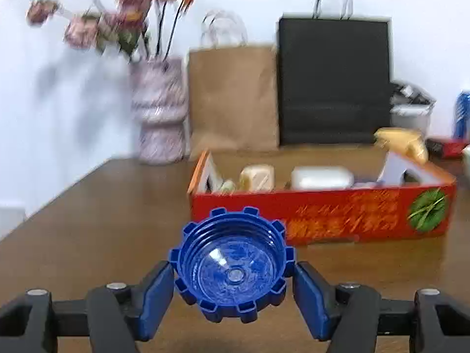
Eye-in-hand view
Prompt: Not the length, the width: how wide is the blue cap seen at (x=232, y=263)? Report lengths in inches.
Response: Looks like 1.9 in.

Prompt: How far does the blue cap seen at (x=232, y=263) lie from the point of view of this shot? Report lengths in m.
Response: Looks like 0.155 m.

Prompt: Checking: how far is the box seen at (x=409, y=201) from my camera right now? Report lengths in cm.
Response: Looks like 40.4 cm.

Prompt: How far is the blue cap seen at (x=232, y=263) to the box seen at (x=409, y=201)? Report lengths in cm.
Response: Approximately 32.5 cm.

